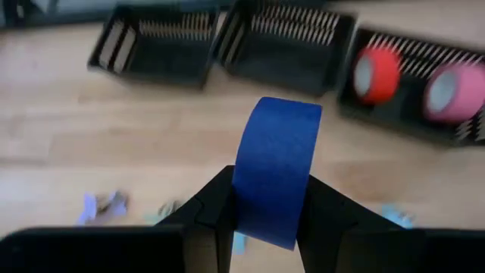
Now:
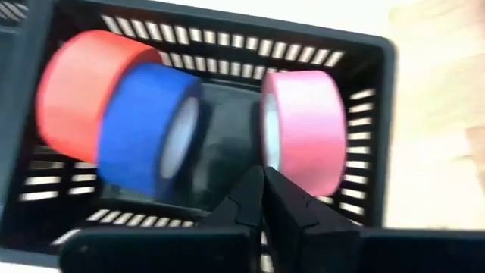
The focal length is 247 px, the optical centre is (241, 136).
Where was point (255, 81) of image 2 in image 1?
[421, 77]
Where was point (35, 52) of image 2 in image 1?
[353, 47]
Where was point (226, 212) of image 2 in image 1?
on the gripper
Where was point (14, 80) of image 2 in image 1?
[345, 54]
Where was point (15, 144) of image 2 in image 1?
[345, 75]
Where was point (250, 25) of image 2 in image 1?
[439, 46]
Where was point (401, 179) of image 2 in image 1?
out of view
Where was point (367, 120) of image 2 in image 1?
out of view
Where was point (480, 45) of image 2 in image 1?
out of view
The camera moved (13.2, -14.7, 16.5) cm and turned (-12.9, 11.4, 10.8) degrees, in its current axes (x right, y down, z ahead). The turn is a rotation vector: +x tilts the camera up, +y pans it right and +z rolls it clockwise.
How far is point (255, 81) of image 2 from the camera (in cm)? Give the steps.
In image 1: (421, 77)
Lens distortion: small
Without the rotation = (421, 77) rotated by (12.9, -11.4, -10.8) degrees = (349, -4)
Parallax in x = 349 - 255 = 94 px
Pixels from centre = 349 - 241 = 108 px
Depth = (focal length × move right - pixels from centre × move ahead) / parallax = (247 × 13.2 - 108 × 16.5) / 94 = (3260.4 - 1782) / 94 = 1478.4 / 94 = 15.7 cm
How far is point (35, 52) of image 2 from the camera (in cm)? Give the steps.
In image 1: (353, 47)
Lens distortion: small
Without the rotation = (353, 47) rotated by (12.9, -11.4, -10.8) degrees = (283, -31)
Parallax in x = 283 - 35 = 248 px
Pixels from centre = 283 - 241 = 42 px
Depth = (focal length × move right - pixels from centre × move ahead) / parallax = (247 × 13.2 - 42 × 16.5) / 248 = (3260.4 - 693) / 248 = 2567.4 / 248 = 10.4 cm
